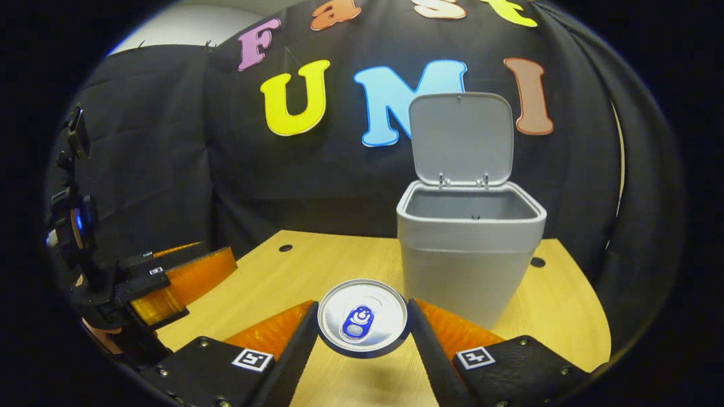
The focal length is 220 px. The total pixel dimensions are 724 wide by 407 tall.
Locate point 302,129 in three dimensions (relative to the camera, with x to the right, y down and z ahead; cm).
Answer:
(-19.9, -28.4, 66.2)

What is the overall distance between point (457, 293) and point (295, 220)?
27.60 inches

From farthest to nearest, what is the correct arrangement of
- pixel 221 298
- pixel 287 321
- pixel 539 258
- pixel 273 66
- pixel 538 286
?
pixel 273 66, pixel 539 258, pixel 221 298, pixel 538 286, pixel 287 321

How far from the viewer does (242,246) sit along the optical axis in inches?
35.06

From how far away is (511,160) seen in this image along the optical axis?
331 mm

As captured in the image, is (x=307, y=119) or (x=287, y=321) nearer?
(x=287, y=321)

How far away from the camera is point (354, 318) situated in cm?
12.6

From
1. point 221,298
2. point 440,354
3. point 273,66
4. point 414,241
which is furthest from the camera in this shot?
point 273,66

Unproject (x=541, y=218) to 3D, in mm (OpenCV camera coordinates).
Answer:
(212, 17, 186)

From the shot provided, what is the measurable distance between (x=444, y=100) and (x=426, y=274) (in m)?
0.331

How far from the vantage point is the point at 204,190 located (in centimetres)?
82.1

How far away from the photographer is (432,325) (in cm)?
10.2

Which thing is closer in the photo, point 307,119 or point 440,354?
point 440,354

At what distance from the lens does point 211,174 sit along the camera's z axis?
0.866 meters

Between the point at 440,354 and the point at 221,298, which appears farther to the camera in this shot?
the point at 221,298

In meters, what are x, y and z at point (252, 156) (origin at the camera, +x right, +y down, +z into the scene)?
(-0.446, -0.221, 0.777)

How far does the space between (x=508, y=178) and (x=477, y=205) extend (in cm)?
9.1

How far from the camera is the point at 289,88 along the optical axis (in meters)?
0.637

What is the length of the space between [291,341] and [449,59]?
740 millimetres

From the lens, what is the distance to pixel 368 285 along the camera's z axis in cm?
14.7

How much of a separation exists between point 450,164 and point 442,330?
353 millimetres

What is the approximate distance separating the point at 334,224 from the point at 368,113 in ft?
1.509

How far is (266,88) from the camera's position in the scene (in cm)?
65.2
